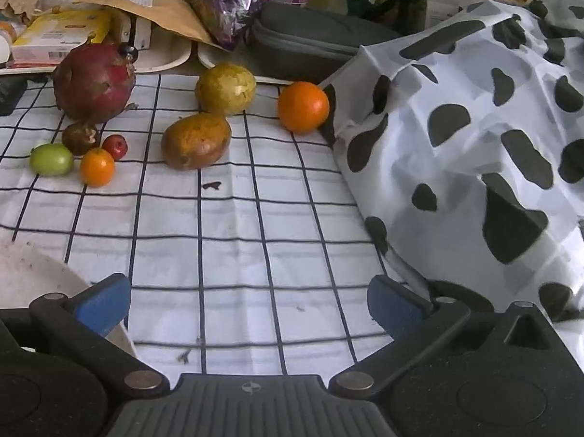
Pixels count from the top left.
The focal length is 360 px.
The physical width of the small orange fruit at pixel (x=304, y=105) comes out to 5 centimetres.
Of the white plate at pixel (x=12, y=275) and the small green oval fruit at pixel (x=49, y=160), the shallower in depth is the white plate.
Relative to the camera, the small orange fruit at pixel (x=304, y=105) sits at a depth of 33 centimetres.
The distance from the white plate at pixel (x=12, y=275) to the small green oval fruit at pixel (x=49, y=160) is 11 centimetres.
